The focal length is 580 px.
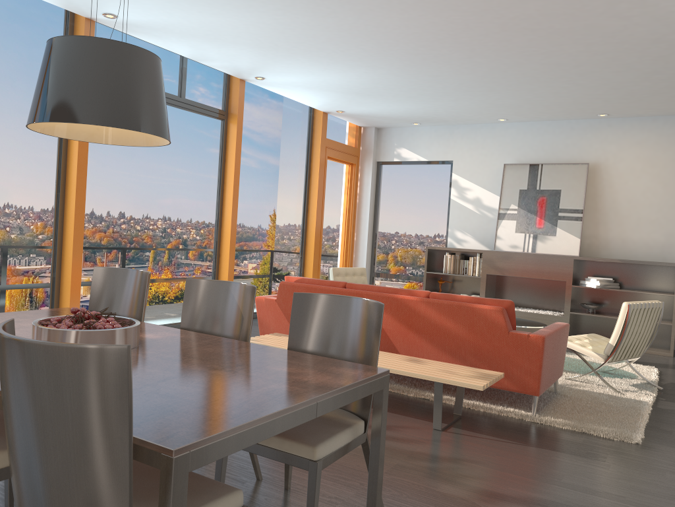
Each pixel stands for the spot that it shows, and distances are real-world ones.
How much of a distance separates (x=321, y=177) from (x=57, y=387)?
315 inches

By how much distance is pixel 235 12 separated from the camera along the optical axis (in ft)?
16.9

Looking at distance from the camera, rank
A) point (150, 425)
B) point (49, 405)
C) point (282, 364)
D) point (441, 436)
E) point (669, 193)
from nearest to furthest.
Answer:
point (49, 405), point (150, 425), point (282, 364), point (441, 436), point (669, 193)

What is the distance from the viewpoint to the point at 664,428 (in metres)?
4.25

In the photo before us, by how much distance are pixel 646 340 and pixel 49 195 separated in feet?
19.0

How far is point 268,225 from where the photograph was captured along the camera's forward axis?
844 centimetres

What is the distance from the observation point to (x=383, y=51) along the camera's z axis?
19.6 feet

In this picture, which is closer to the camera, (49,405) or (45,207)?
(49,405)

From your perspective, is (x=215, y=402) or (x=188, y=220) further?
(x=188, y=220)

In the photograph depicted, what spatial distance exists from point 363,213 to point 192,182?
3808 millimetres

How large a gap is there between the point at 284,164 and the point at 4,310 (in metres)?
4.45

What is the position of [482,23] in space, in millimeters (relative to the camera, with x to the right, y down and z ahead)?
(1254, -1938, 5044)

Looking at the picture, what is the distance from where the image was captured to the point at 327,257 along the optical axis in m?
9.69

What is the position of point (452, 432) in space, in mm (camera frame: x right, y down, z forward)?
(757, 1211, 3845)

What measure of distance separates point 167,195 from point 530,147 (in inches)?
213

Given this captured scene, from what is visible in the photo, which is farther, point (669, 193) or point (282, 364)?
point (669, 193)

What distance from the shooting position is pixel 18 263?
17.5ft

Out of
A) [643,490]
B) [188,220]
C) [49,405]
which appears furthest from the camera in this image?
[188,220]

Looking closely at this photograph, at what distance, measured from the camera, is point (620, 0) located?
442 cm

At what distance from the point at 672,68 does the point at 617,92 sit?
986 millimetres

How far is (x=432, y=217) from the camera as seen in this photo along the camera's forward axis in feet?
32.0

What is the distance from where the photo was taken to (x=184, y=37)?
5.93 m

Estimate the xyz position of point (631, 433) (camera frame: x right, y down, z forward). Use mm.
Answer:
(1983, 1247, 3947)
